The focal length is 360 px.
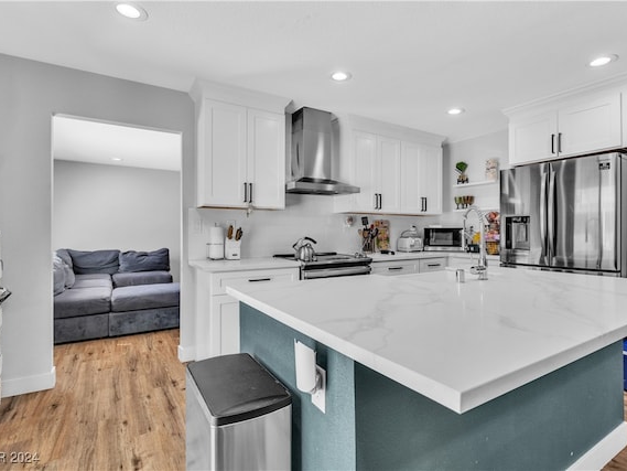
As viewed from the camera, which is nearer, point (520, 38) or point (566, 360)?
point (566, 360)

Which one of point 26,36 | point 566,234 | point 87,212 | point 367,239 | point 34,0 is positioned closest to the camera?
point 34,0

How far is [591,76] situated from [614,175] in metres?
0.80

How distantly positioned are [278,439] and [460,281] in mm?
1071

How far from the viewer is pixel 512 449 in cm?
130

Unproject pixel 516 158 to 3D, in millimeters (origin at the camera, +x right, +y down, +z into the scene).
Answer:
(1990, -756, 3480)

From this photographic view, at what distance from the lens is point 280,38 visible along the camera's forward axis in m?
2.33

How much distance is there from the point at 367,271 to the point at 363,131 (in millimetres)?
1541

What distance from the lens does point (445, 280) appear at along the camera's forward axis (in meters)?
1.77

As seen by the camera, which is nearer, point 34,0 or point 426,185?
point 34,0

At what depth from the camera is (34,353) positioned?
2.72 meters

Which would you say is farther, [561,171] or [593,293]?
[561,171]

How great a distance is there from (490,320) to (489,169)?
12.2 ft

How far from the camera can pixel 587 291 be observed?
1.39 m

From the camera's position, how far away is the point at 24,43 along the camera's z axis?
250 centimetres

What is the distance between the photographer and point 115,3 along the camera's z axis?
2.02 m

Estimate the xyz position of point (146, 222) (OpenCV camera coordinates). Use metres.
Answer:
(-3.03, -0.24, 6.74)

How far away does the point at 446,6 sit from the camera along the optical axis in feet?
6.45

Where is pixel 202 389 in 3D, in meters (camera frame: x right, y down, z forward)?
(-0.37, 0.51, 1.22)

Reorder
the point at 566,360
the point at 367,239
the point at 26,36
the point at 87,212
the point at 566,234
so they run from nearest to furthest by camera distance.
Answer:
1. the point at 566,360
2. the point at 26,36
3. the point at 566,234
4. the point at 367,239
5. the point at 87,212

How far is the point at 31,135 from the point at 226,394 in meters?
2.64

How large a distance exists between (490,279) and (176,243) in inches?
246

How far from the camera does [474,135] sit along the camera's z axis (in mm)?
4396
